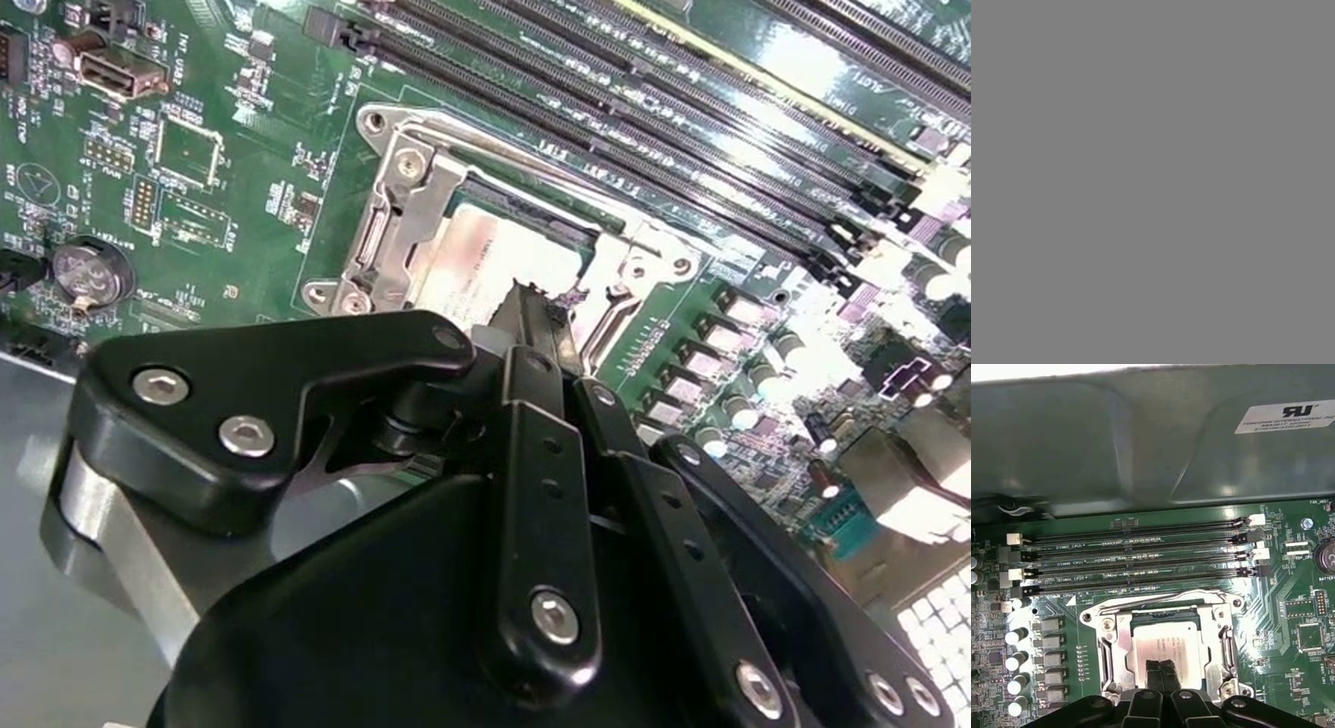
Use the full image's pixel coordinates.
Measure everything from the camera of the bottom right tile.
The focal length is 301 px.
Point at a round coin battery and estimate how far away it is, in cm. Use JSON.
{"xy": [1332, 558], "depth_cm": 18.8}
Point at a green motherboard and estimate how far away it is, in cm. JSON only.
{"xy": [1323, 629], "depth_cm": 19.0}
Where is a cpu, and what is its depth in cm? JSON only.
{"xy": [1163, 651], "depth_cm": 17.9}
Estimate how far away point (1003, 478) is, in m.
0.13
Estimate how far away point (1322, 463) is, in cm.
13.5
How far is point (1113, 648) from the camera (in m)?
0.18
